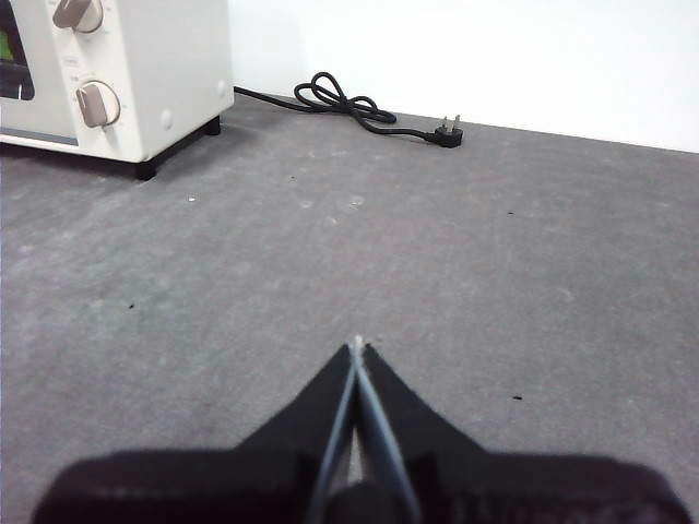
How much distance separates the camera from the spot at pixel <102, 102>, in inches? 16.3 inches.
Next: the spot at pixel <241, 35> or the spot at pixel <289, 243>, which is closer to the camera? The spot at pixel <289, 243>.
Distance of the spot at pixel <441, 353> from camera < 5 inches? No.
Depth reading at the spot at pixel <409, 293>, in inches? 14.2 inches.
